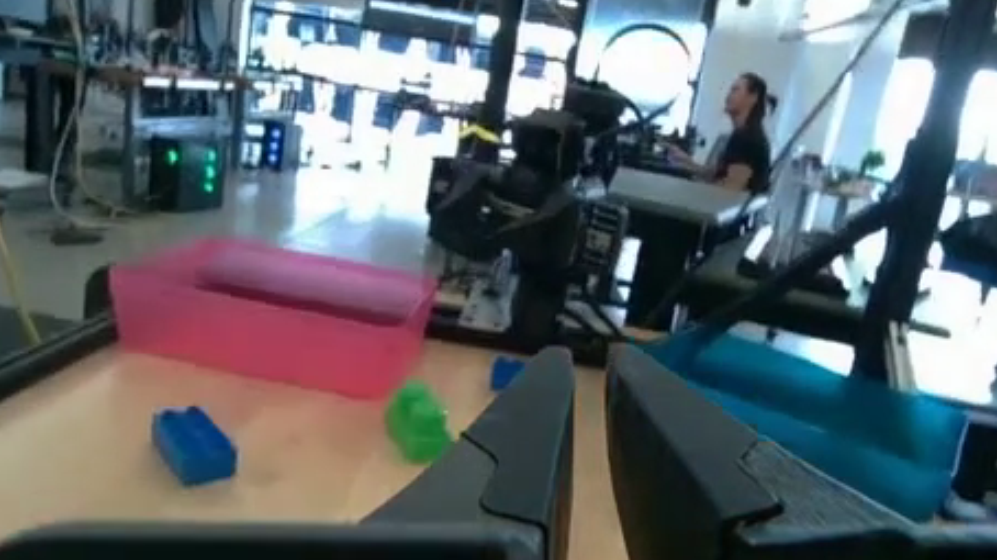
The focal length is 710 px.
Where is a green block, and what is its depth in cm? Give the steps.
Location: (416, 418)
Endpoints: (394, 439), (442, 407)
Span in the image = √((442 - 394)² + (439 - 407)²) = 58 px
Real span ≈ 4.4 cm
Distance from the camera = focal length × real span / span in the image = 710 × 4.4 / 58 = 53.9 cm
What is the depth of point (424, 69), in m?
4.853
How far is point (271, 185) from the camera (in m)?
5.181
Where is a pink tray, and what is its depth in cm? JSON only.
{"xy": [255, 310], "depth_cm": 57.6}
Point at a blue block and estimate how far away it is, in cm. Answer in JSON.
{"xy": [196, 451], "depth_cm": 43.8}
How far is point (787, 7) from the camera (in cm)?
448.7
